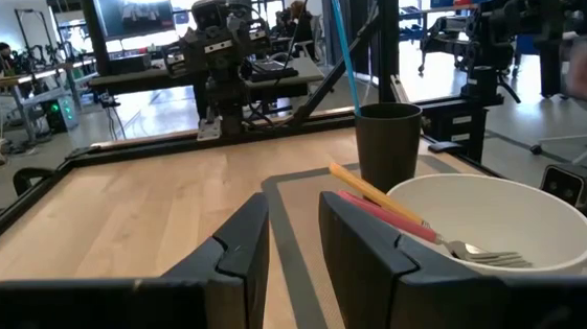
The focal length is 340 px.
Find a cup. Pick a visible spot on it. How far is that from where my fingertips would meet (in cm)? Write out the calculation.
Where the fingertips would meet: at (290, 203), depth ≈ 11.0 cm
Cup: at (389, 120), depth ≈ 36.8 cm
Ahead = object depth − fingertip depth = 36.8 − 11.0 = 25.8 cm
Right of the fingertips ≈ 13.2 cm
Down from the fingertips ≈ -4.5 cm
Straight-line distance = √(ahead² + right² + down²) = √(25.8² + 13.2² + (-4.5)²) = 29.3 cm
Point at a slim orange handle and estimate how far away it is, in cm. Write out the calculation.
Position in the image: (341, 172)
Edges: (330, 165), (419, 224)
Span in the image = √((419 − 330)² + (224 − 165)²) = 107 px
Real span ≈ 9.0 cm
Depth = focal length × real span / span in the image = 340 × 9.0 / 107 = 28.6 cm
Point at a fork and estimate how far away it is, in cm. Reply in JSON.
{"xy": [464, 251], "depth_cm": 31.4}
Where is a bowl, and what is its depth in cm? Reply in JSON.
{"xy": [488, 212], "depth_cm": 33.9}
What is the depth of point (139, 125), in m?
3.723
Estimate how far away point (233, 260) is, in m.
0.064
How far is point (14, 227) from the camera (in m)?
0.517
